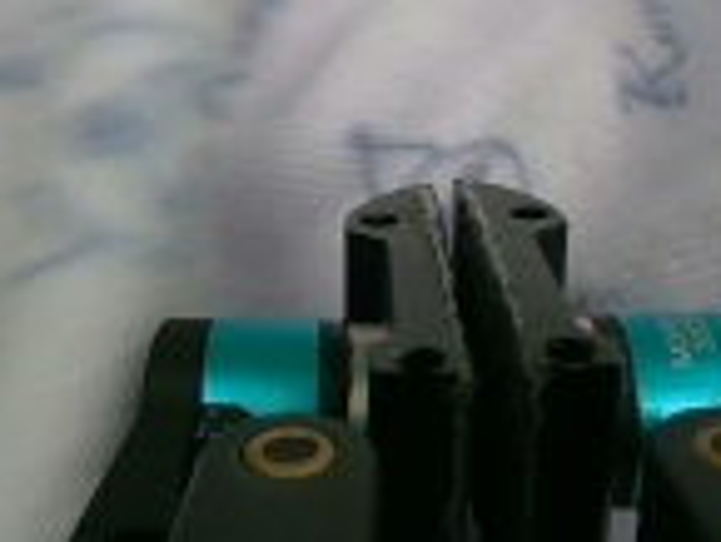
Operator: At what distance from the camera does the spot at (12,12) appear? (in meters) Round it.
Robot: 0.14 meters, roughly.
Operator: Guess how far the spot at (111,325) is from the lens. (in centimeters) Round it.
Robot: Around 12 centimeters.
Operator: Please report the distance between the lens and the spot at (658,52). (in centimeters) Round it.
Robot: The camera is 13 centimeters from the spot at (658,52).
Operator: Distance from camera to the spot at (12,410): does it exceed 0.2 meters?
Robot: No.
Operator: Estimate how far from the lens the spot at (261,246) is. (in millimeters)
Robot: It's roughly 127 millimeters from the lens.
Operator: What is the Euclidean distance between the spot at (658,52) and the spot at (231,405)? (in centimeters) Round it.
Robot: Approximately 8 centimeters.
